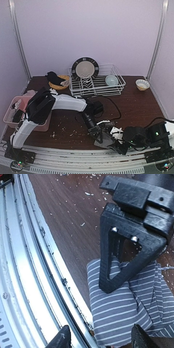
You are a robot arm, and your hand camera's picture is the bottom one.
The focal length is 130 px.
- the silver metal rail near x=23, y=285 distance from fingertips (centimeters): 14
